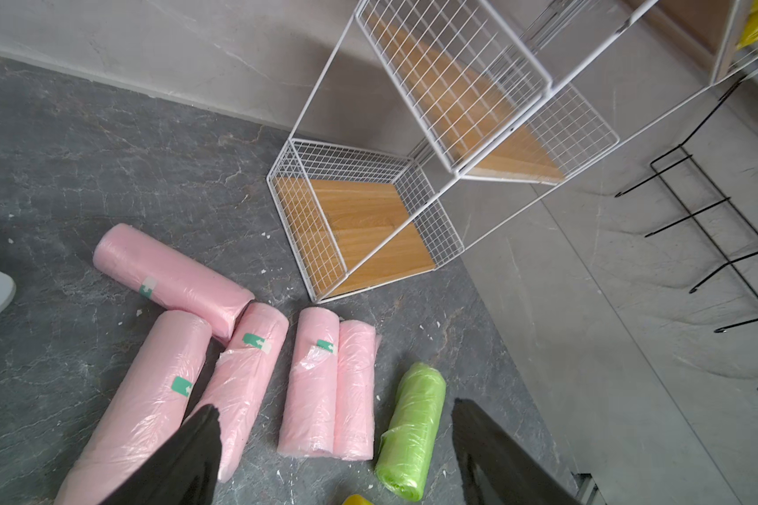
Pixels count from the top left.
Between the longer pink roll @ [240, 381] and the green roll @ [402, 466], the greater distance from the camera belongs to the green roll.
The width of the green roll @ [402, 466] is 5.2 cm.
